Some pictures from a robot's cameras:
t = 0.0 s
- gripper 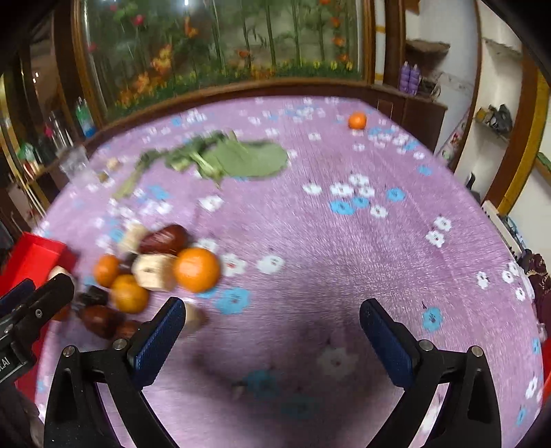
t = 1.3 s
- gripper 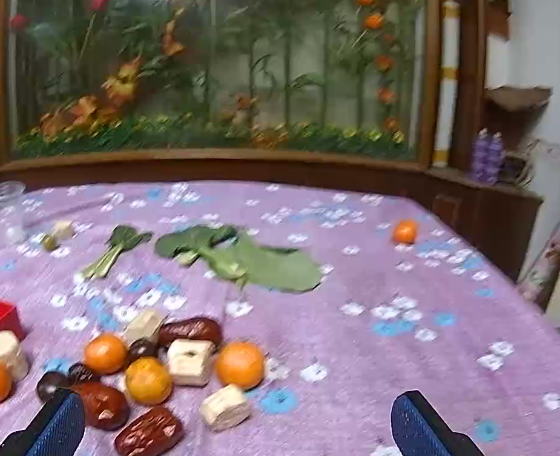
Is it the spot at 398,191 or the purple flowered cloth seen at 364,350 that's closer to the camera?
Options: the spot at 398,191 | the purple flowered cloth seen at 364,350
the purple flowered cloth seen at 364,350
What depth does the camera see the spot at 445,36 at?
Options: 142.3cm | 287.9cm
142.3cm
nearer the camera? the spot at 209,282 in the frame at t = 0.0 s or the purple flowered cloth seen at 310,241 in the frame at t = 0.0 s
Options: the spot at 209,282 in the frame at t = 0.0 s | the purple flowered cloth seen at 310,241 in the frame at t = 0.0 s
the spot at 209,282 in the frame at t = 0.0 s
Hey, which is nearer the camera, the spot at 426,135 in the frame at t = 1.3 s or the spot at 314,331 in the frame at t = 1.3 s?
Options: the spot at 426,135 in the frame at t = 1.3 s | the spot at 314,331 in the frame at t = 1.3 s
the spot at 314,331 in the frame at t = 1.3 s
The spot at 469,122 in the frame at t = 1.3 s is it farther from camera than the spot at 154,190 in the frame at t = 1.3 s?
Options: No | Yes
Yes
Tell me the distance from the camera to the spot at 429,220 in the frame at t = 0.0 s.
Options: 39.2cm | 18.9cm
18.9cm
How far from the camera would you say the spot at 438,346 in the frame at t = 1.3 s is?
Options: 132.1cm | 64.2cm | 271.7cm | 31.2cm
31.2cm
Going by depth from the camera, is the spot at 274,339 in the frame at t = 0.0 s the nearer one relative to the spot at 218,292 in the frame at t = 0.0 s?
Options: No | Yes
Yes
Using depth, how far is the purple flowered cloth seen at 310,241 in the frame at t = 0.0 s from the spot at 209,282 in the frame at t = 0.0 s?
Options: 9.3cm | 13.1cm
9.3cm
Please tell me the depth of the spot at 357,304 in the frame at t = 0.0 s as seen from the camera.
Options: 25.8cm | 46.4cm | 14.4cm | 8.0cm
14.4cm
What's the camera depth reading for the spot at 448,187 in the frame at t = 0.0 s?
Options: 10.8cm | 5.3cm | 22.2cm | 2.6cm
22.2cm
